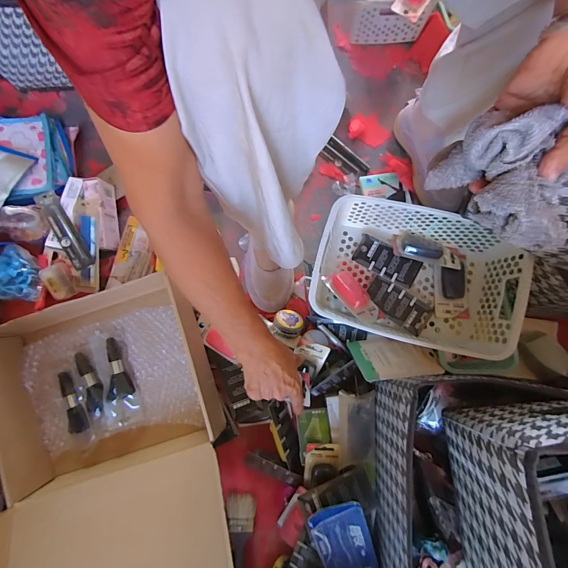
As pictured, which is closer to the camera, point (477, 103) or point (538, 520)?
point (538, 520)

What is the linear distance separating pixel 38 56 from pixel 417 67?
30.81 inches

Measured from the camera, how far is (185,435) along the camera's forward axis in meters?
0.494

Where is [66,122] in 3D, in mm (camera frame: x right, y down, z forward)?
(-473, -352, 657)

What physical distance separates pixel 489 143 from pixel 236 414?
503mm

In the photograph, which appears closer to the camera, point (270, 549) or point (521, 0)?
point (521, 0)

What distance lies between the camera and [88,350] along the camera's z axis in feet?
1.758

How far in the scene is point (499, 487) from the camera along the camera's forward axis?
25.5 cm

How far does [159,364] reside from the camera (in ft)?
1.753

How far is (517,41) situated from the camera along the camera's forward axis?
33.0 centimetres

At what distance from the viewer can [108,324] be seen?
0.546 metres

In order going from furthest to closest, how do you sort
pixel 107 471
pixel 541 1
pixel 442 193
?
pixel 442 193
pixel 107 471
pixel 541 1

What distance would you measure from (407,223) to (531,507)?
0.390 meters

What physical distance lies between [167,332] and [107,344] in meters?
0.102

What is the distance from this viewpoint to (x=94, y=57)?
17.0cm

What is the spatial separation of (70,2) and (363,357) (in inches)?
19.46

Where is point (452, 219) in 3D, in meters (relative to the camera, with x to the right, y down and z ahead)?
(0.255, -0.097, 0.455)

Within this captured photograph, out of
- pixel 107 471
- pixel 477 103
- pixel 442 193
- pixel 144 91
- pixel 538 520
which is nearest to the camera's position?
pixel 144 91

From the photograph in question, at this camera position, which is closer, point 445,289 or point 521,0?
point 521,0

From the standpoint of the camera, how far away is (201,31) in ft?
0.566

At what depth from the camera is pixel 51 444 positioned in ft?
1.700

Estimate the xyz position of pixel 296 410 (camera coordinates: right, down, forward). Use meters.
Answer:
(0.019, 0.188, 0.448)

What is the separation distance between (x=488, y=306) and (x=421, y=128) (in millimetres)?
343
